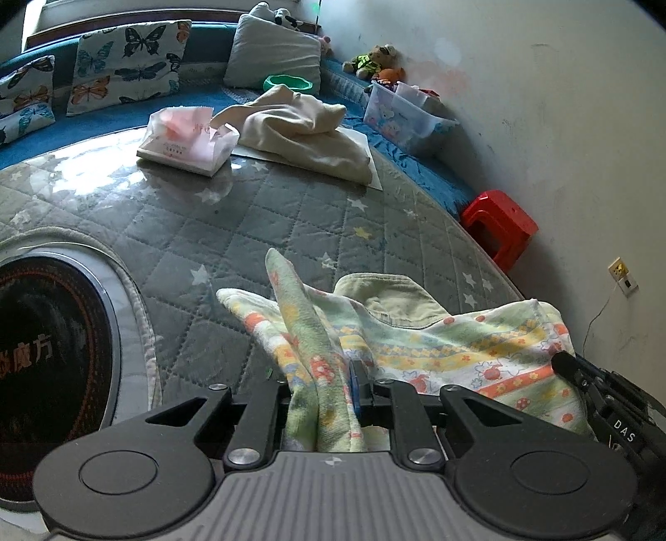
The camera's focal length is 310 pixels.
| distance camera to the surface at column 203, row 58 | 1252 mm |
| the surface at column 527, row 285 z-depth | 1403 mm |
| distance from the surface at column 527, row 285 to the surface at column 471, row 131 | 861 mm |
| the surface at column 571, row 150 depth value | 1001 mm |
